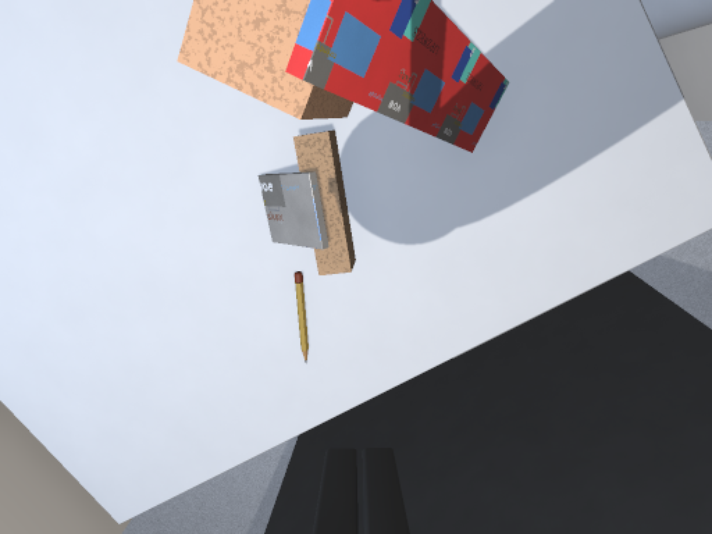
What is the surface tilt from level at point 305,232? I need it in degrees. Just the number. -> 40
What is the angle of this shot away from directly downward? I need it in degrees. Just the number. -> 20
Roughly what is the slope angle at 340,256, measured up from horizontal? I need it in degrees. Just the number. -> 1
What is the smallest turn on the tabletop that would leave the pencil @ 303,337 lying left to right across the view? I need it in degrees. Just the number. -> 88
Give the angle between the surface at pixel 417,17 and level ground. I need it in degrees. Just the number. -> 61
